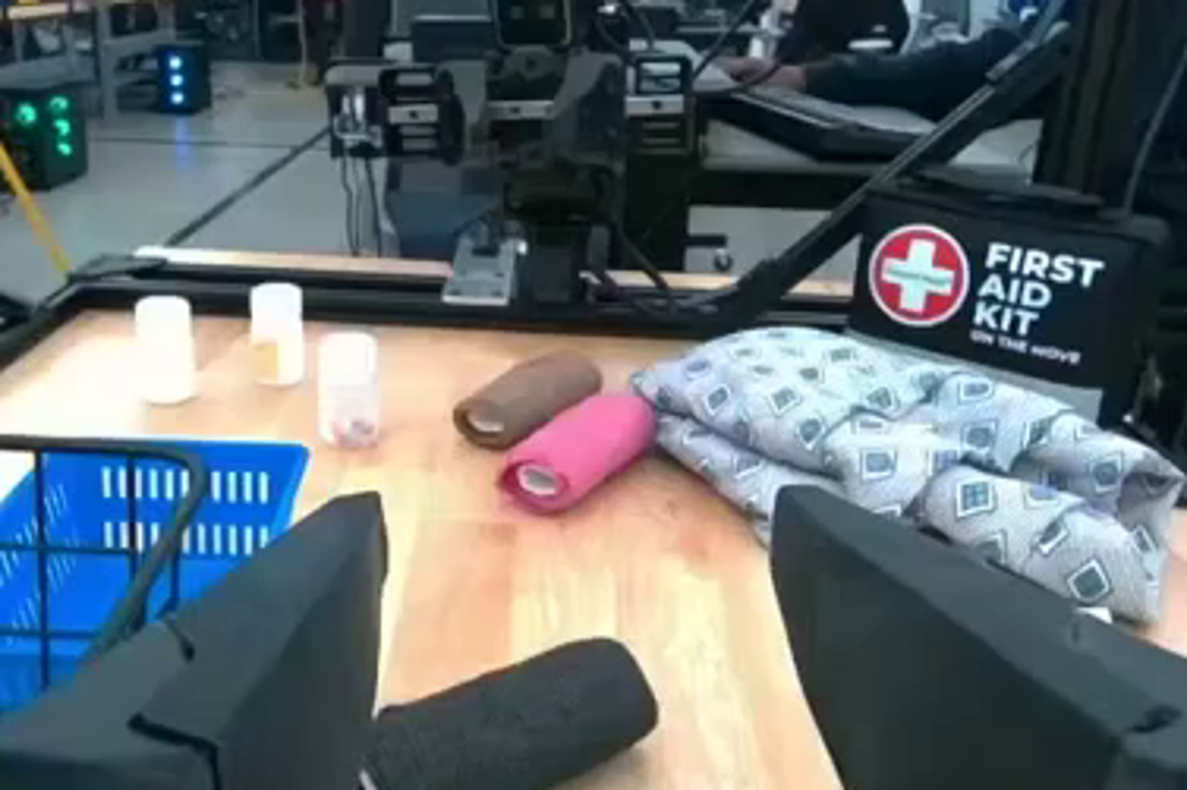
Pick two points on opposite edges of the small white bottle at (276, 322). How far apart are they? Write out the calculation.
Physical size ≈ 6.5 cm
Opposite edges: (275, 284), (280, 384)
Apparent size = √((280 - 275)² + (384 - 284)²) = 100 px
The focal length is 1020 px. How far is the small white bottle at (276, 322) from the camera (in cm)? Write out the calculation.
Distance = focal length · physical size / apparent size = 1020 · 6.5 / 100 = 66.3 cm
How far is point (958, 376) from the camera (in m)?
0.54
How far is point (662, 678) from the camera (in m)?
0.39
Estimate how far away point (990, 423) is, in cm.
51.1
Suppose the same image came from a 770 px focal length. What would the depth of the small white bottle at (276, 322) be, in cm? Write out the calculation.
Distance = focal length · physical size / apparent size = 770 · 6.5 / 100 = 50.0 cm
